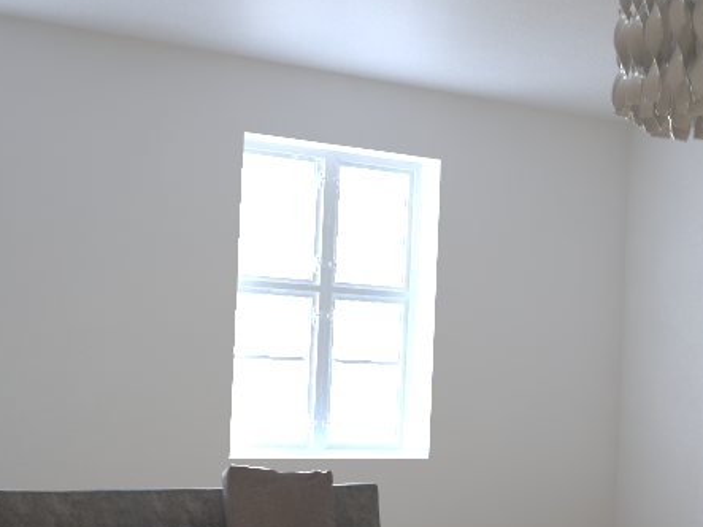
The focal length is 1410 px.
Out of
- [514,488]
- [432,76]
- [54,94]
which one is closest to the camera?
[54,94]

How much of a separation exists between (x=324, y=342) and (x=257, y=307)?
1.40 feet

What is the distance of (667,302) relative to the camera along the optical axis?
830 cm

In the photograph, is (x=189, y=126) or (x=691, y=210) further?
(x=691, y=210)

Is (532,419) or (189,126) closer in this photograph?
(189,126)

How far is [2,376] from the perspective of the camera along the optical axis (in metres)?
6.92

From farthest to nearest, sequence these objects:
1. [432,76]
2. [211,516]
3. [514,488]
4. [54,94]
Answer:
[514,488] → [432,76] → [54,94] → [211,516]

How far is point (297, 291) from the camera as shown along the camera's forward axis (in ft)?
25.9

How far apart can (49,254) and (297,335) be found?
1.50 meters

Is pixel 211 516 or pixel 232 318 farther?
pixel 232 318

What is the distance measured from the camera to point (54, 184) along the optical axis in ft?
23.2

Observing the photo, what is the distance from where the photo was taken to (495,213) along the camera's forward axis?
8.26 m

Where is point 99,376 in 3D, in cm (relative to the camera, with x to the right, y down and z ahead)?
(-123, 57, 713)

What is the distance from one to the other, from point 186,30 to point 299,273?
156 centimetres

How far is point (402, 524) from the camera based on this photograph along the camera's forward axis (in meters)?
7.87

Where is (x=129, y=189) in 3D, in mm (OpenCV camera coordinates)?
(-1097, -362, 7253)

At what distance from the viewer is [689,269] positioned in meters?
8.14

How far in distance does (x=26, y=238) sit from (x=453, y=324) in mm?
2432

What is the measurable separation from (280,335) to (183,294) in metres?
0.73

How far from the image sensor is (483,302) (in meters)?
8.19

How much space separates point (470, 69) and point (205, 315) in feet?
6.20

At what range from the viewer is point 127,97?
7273 mm

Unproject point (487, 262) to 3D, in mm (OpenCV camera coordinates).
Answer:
(798, -5, 8219)
